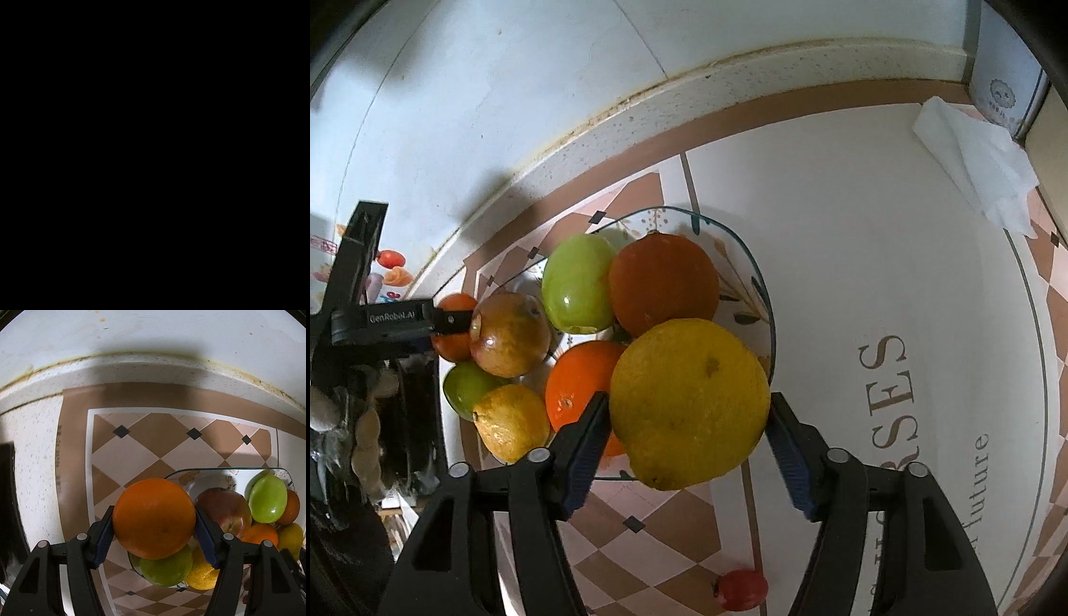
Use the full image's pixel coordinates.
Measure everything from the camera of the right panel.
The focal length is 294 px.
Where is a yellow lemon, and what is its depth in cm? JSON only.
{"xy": [689, 402], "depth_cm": 8.4}
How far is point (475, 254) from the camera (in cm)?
31.1
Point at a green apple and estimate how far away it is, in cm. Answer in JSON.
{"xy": [577, 285], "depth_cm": 15.2}
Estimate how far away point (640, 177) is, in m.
0.220
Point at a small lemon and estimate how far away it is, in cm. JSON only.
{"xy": [512, 422], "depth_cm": 15.6}
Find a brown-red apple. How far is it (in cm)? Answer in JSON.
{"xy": [509, 334], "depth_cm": 17.0}
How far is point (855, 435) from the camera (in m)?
0.130
